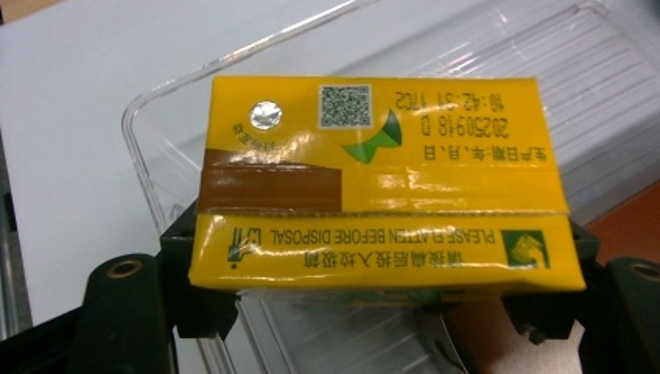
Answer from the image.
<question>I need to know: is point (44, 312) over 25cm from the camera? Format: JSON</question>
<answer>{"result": false}</answer>
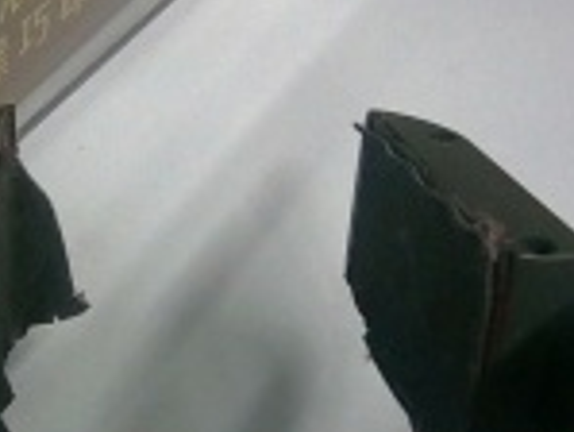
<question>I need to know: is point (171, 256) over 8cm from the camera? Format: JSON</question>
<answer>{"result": true}</answer>
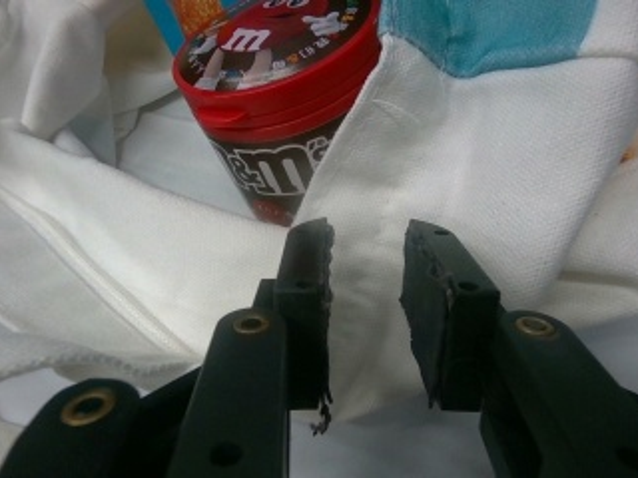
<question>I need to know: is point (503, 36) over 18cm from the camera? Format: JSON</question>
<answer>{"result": false}</answer>
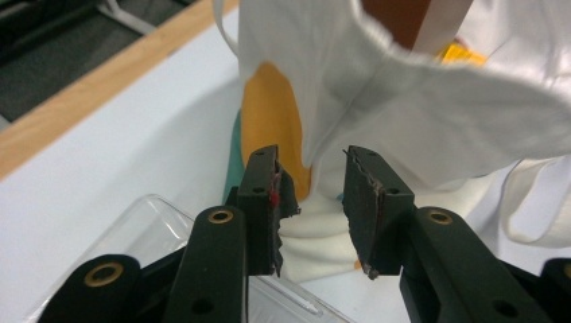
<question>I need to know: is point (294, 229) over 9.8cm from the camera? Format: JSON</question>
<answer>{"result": true}</answer>
